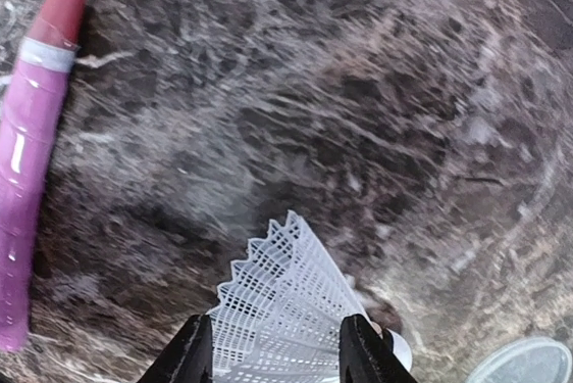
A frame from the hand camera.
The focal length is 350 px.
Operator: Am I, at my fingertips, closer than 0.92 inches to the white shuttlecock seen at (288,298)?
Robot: No.
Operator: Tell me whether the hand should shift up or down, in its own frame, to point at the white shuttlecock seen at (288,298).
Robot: Down.
